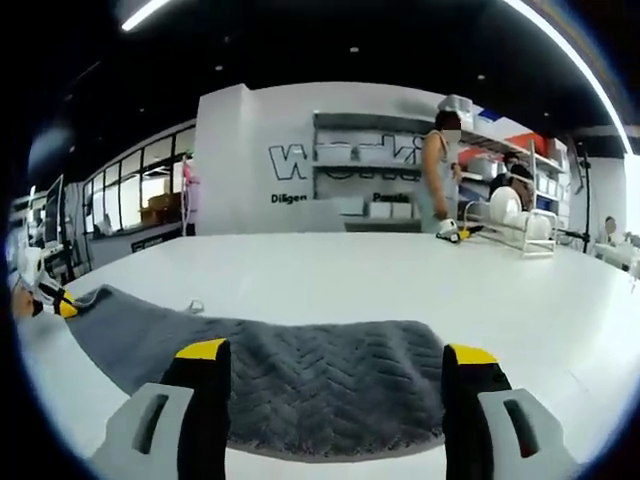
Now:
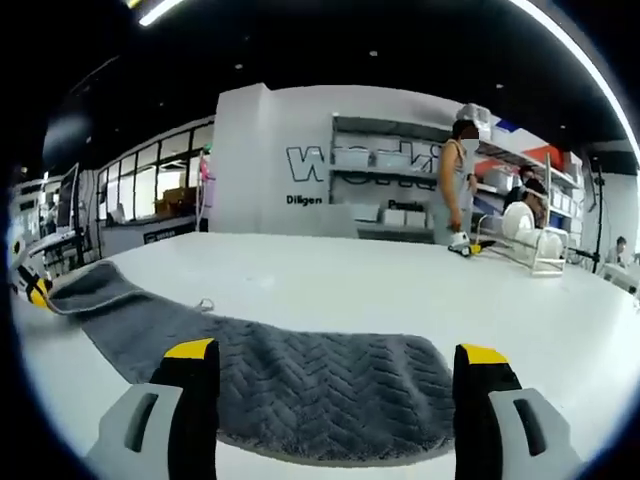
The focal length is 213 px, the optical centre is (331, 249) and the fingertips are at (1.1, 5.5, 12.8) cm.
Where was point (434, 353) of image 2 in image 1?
[433, 337]
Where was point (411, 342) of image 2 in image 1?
[407, 327]
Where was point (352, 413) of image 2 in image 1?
[354, 405]
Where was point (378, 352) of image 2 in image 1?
[375, 340]
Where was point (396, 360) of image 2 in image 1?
[394, 347]
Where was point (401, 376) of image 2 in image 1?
[402, 363]
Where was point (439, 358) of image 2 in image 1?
[438, 342]
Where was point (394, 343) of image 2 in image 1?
[390, 330]
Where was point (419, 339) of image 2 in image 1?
[415, 324]
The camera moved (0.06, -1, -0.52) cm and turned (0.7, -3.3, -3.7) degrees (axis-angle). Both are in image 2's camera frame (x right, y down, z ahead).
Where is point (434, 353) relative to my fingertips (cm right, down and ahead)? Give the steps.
In image 1: (433, 337)
Lens distortion: too large to triangulate
Depth ≈ 20.3 cm
Right of the camera ≈ 11.8 cm
Down from the camera ≈ 11.9 cm
From the fingertips = (right, down, depth) - fingertips = (11.8, 11.9, 20.3) - (1.1, 5.5, 12.8) = (10.7, 6.4, 7.5) cm
Would closing now pinch that exact spot? no
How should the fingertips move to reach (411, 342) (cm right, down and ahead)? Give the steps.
In image 1: (407, 327)
Lens distortion: too large to triangulate
Depth ≈ 23.0 cm
Right of the camera ≈ 9.8 cm
Down from the camera ≈ 11.4 cm
From the fingertips = (right, down, depth) - fingertips = (9.8, 11.4, 23.0) - (1.1, 5.5, 12.8) = (8.7, 5.9, 10.2) cm
Would closing now pinch that exact spot? no
